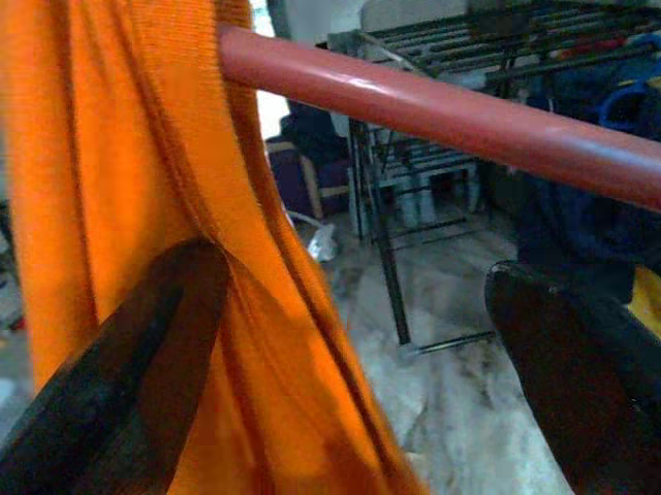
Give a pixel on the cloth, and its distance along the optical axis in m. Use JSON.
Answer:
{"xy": [102, 155], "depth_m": 0.084}

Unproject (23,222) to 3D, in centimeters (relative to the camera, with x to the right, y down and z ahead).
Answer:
(-6.4, -0.5, 8.5)

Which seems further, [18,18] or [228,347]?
[228,347]

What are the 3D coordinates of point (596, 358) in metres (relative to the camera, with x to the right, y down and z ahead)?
(0.041, 0.017, 0.064)

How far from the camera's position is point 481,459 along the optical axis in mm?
908

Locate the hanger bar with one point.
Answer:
(443,112)

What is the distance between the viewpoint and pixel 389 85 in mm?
75

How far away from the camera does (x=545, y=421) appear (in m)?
0.079

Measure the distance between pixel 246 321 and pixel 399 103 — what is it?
0.063m

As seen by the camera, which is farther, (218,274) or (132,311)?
(218,274)

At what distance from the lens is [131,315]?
6.8 cm

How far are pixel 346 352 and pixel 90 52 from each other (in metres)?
0.085

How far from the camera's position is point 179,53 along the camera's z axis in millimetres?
75

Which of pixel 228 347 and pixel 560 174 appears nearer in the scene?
pixel 560 174

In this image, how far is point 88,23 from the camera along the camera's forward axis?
77 millimetres

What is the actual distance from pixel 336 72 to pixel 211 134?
27 mm

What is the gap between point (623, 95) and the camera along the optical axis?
2.352 feet

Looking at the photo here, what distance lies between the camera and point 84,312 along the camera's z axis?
0.293 ft

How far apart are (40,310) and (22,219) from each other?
0.063ft
